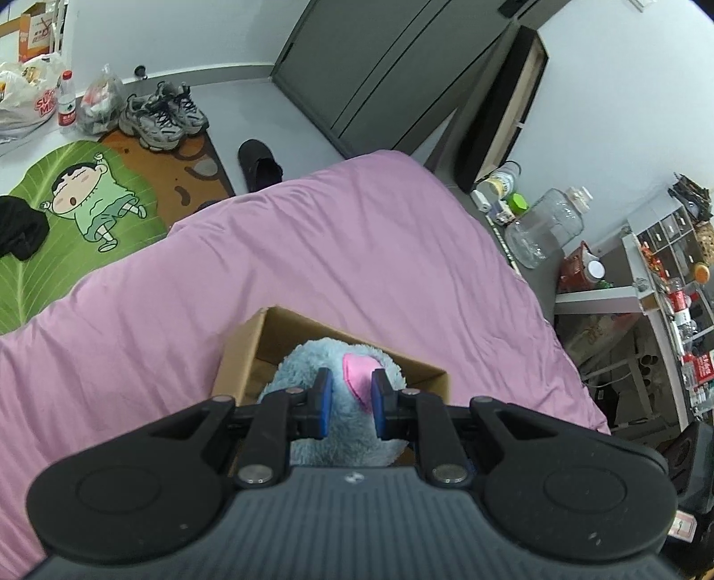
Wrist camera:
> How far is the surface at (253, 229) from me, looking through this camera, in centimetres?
33.3
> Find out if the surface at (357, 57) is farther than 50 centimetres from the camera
yes
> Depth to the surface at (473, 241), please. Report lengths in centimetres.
53.0
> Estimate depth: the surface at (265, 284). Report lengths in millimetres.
312
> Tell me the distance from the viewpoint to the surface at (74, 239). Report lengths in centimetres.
59.6
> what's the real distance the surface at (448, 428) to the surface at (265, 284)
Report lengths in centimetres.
26.2
